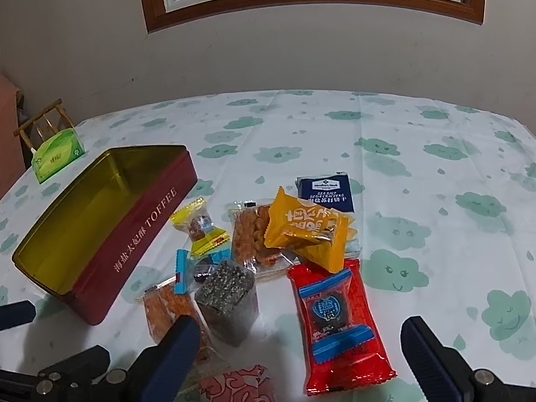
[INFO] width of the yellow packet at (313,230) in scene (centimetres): 4.4
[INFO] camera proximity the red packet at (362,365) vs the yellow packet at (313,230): red packet
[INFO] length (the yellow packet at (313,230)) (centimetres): 6.5
